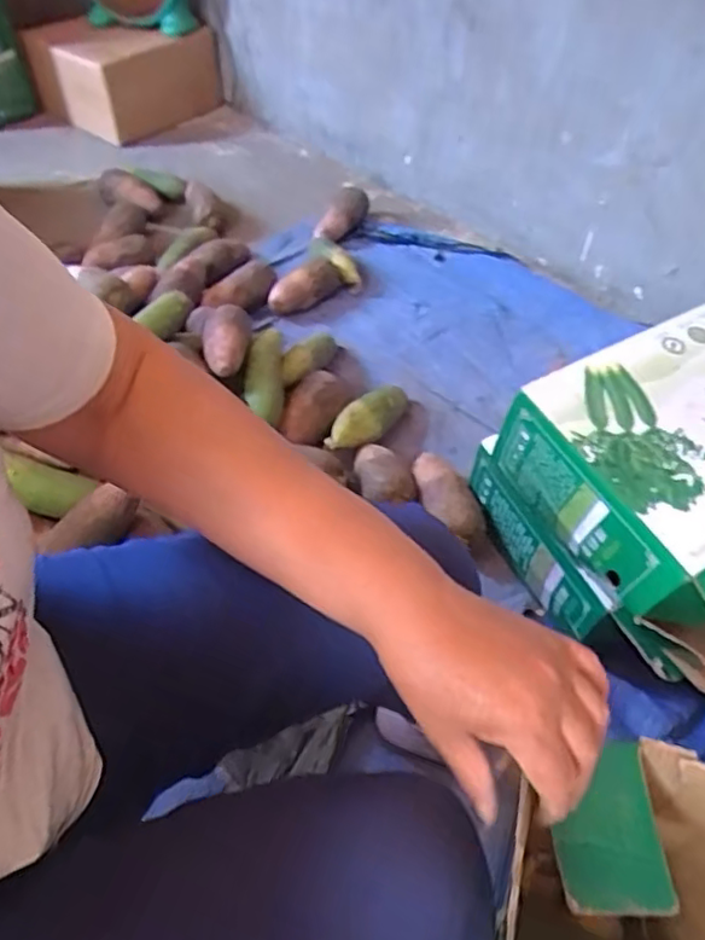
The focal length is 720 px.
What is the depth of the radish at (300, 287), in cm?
130.9
